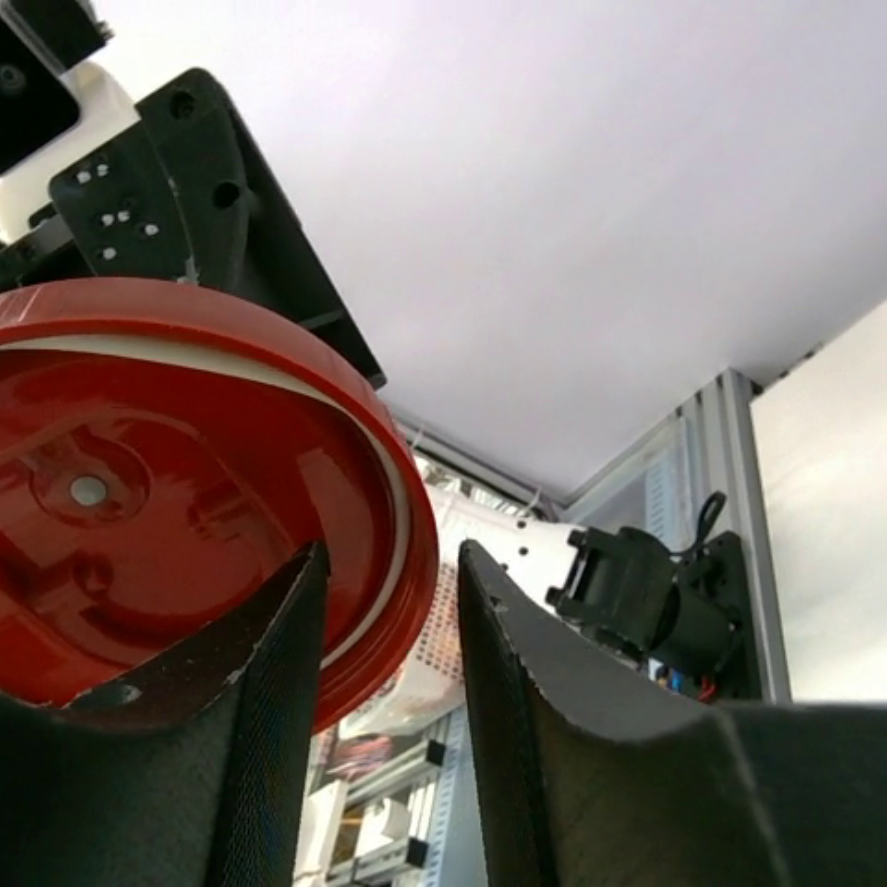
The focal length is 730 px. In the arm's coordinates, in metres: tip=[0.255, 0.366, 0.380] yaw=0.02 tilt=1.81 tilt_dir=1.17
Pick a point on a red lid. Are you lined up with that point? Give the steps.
Red lid: at (84, 462)
Going straight down, the gripper lands at: (388, 548)
Offset right in the picture ~ -0.012 m
Offset up in the picture ~ -0.005 m (measured parallel to the ground, though from here the point appears above the landing spot)
Picture right, in the arm's axes = (cos(yaw), sin(yaw)) = (cos(0.02), sin(0.02)) = (1.000, 0.020)
Picture up, in the arm's axes = (-sin(yaw), cos(yaw)) = (-0.020, 1.000)
Move = offset right * picture right + offset up * picture up = -0.012 * (1.000, 0.020) + (-0.005) * (-0.020, 1.000) = (-0.012, -0.005) m
Target = tip + move = (0.255, 0.366) + (-0.012, -0.005) = (0.243, 0.361) m
Distance to move = sqrt((-0.012)**2 + (-0.005)**2) = 0.013 m
Lined up (within 0.02 m)? 0.013 < 0.02, so yes
